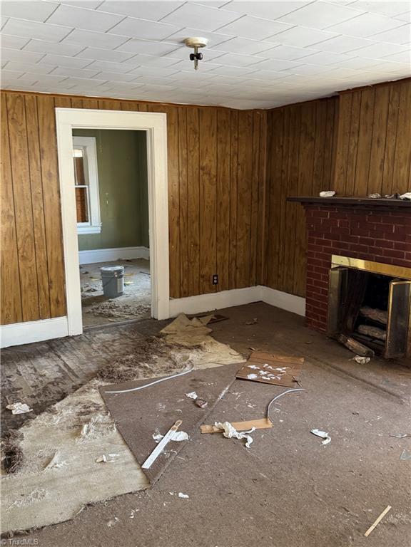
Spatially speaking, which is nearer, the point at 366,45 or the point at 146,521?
the point at 146,521

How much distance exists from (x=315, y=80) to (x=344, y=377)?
2393 millimetres

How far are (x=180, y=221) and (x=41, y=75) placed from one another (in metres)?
2.14

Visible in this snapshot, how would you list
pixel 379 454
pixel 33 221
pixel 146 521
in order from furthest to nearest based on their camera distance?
pixel 33 221
pixel 379 454
pixel 146 521

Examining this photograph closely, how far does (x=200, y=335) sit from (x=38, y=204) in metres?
2.00

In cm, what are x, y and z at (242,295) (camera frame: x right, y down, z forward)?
(47, 28, 572)

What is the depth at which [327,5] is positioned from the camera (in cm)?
211

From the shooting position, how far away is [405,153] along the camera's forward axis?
3.74m

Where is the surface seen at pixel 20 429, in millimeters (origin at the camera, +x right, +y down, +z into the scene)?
(-1161, 982, 2891)

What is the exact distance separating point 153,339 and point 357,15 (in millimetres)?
3197

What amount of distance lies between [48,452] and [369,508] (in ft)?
5.76

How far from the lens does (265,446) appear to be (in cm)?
271

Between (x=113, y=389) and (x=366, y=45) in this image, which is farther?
(x=113, y=389)

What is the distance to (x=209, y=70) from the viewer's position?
10.8 feet

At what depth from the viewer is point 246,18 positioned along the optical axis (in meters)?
2.26

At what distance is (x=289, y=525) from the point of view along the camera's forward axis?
2104 mm

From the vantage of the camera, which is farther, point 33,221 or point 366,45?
point 33,221

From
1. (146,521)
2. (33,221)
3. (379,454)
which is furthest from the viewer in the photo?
(33,221)

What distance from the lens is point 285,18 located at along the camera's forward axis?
2.28 metres

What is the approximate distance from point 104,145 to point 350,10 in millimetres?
6295

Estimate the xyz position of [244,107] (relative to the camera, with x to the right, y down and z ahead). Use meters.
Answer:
(0.44, -1.87, 5.20)

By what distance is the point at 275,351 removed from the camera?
4.18m

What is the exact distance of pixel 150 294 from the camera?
6184 mm
